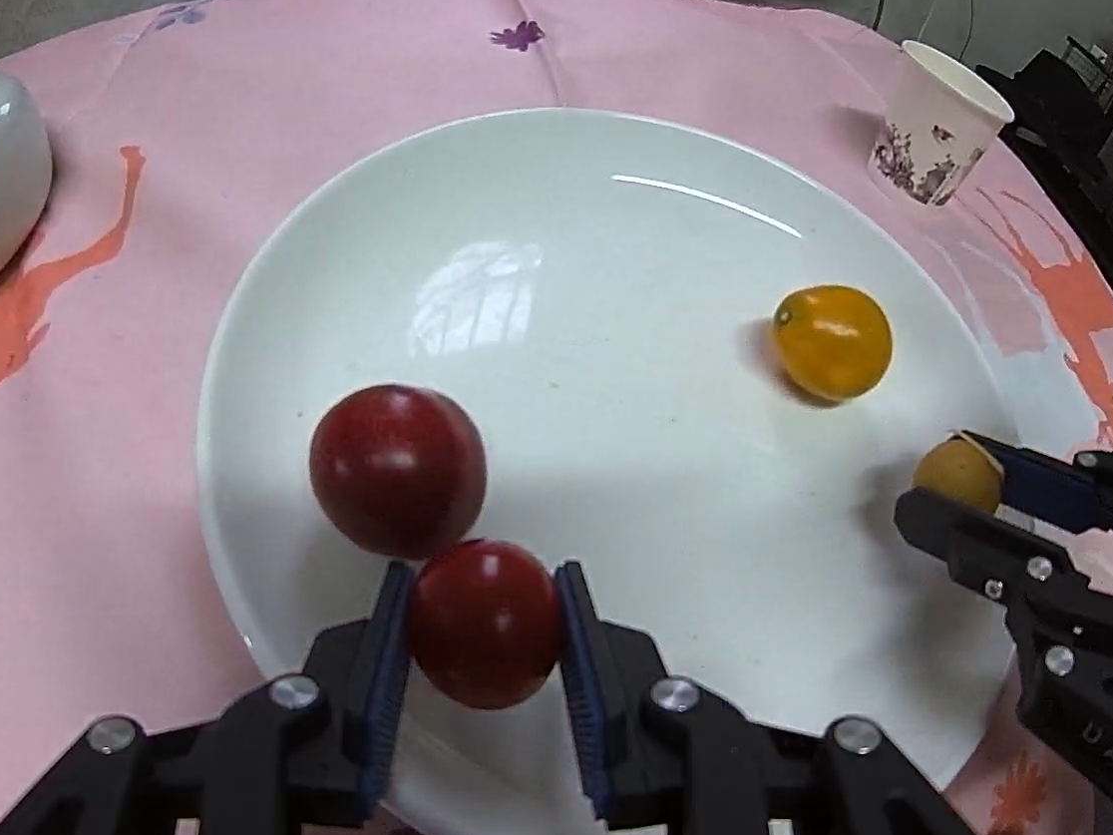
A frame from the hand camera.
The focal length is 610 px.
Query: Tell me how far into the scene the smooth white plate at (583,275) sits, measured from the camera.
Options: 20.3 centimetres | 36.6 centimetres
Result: 20.3 centimetres
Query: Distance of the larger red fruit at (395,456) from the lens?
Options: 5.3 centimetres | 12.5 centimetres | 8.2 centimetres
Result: 12.5 centimetres
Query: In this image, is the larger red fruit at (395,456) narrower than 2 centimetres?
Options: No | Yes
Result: No
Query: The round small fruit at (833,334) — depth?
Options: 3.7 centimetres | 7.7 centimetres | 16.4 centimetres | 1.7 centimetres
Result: 16.4 centimetres
